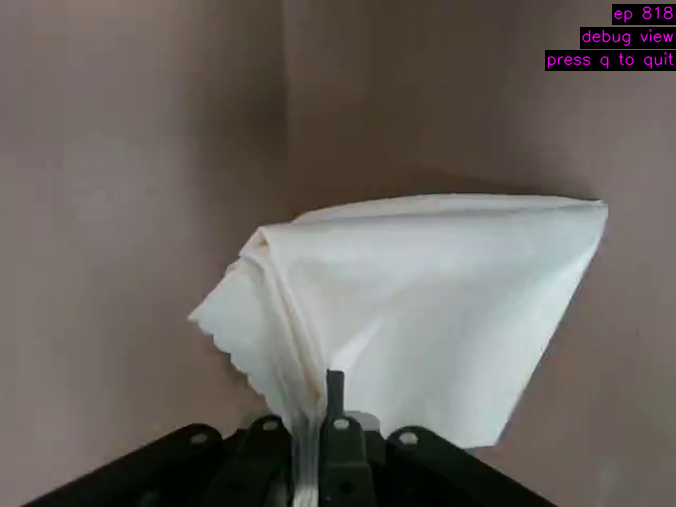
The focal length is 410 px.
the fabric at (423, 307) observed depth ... 0.170 meters.
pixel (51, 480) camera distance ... 0.341 meters.
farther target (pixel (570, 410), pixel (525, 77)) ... Pixel (570, 410).
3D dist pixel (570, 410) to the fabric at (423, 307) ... 0.341 meters.
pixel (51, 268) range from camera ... 0.277 meters.
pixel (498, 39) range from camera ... 0.271 meters.
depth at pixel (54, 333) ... 0.295 meters.
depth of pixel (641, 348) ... 0.395 meters.
